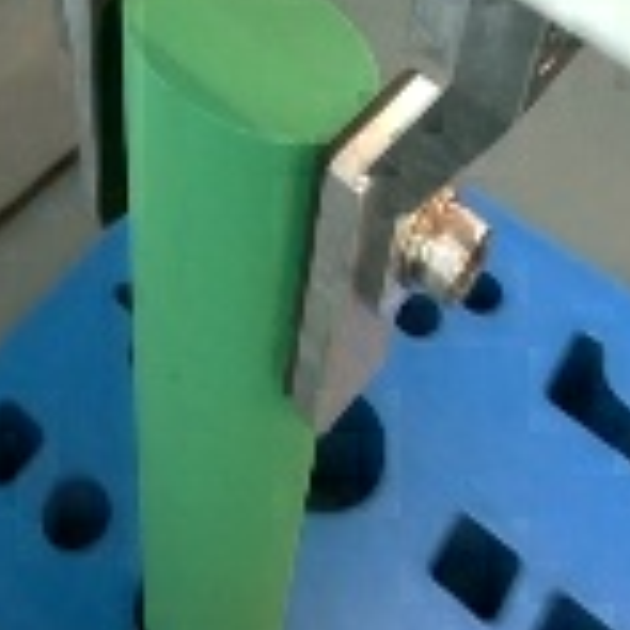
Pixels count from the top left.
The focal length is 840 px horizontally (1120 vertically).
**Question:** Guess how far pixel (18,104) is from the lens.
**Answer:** 386mm

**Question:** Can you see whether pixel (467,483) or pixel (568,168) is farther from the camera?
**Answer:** pixel (568,168)

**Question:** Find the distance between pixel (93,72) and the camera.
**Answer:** 139mm

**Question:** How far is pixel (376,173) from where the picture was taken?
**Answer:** 117mm

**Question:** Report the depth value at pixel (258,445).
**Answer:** 158mm

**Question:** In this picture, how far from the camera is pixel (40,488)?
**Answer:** 253mm

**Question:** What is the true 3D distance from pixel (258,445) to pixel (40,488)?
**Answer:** 124mm

